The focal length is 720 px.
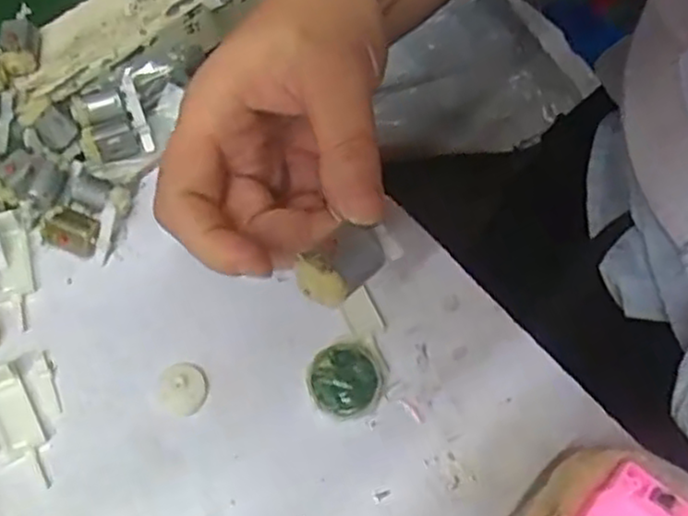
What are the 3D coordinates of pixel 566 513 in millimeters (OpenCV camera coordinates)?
(86, 99, 286)

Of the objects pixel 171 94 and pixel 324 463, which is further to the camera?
pixel 171 94

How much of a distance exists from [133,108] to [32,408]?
6.33 inches

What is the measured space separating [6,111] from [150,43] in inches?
3.38

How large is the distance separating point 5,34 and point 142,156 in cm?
9.5

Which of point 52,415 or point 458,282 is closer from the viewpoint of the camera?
point 52,415

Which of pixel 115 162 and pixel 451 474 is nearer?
pixel 451 474

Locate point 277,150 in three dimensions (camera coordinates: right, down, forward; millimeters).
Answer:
(-25, -41, 273)

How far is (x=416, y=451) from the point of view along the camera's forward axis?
332 mm

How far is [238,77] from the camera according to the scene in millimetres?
248

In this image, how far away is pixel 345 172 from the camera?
0.240 m

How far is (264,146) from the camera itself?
0.266 metres

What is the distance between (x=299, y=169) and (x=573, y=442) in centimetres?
17.6

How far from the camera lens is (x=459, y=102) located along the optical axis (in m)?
0.932

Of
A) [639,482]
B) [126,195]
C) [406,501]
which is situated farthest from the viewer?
[126,195]

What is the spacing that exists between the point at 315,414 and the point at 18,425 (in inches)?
5.36

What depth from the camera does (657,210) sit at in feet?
1.054

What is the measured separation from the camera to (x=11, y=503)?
30.9 centimetres

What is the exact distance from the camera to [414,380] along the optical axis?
13.54 inches

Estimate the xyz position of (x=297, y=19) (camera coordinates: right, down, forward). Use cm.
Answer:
(-1.6, -8.4, 25.4)

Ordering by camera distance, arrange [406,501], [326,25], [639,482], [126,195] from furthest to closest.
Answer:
1. [126,195]
2. [406,501]
3. [639,482]
4. [326,25]

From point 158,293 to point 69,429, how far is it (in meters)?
0.076

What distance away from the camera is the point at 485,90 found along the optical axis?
938mm
